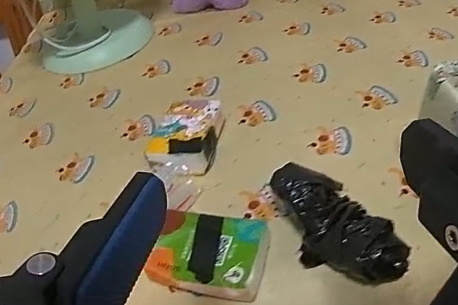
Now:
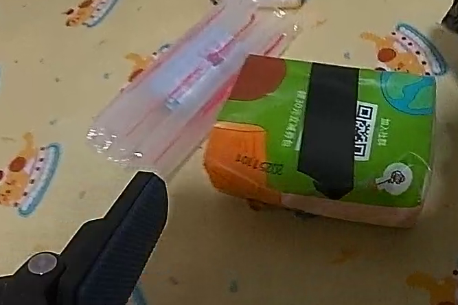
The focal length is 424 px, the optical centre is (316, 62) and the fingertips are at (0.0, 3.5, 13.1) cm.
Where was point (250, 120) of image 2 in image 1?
[166, 244]
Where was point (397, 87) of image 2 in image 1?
[243, 227]
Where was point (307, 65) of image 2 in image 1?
[197, 215]
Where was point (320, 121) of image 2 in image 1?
[201, 245]
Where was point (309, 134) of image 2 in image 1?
[194, 252]
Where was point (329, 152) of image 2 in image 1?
[203, 261]
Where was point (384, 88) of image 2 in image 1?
[236, 227]
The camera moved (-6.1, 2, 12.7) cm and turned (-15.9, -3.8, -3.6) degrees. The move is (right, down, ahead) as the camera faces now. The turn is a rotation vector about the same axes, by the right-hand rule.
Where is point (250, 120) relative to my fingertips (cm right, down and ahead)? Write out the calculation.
Match in image 1: (166, 244)
Lens distortion: too large to triangulate
Estimated depth: about 14.0 cm
Right of the camera = (x - centre x) * depth / focal length = (250 - 316) * 14.0 / 424 = -2.2 cm
Down from the camera = (y - centre y) * depth / focal length = (120 - 62) * 14.0 / 424 = 1.9 cm
From the fingertips = (right, down, depth) - fingertips = (-2.2, 1.9, 14.0) - (0.0, 3.5, 13.1) = (-2.2, -1.6, 0.9) cm
Between the fingers? maybe
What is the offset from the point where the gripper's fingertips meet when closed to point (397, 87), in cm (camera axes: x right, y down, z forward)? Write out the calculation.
Match in image 1: (243, 227)
Lens distortion: large, but it has little effect on this depth
Corrected for the turn = (243, 227) rotated by (15.9, 3.8, 3.6) degrees = (270, 97)
Disparity in x = 270 - 397 = -127 px
Pixels from centre = 270 - 316 = -46 px
Depth = (focal length * move right - pixels from centre * move ahead) / disparity = (424 * (-6.1) - (-46) * 12.7) / (-127) = (-2586.4 - (-584.2)) / (-127) = -2002.2 / (-127) = 15.8 cm
Right of the camera = (x - centre x) * depth / focal length = (397 - 316) * 15.8 / 424 = 3.0 cm
Down from the camera = (y - centre y) * depth / focal length = (87 - 62) * 15.8 / 424 = 0.9 cm
From the fingertips = (right, down, depth) - fingertips = (3.0, 0.9, 15.8) - (0.0, 3.5, 13.1) = (3.0, -2.6, 2.7) cm
Between the fingers? no
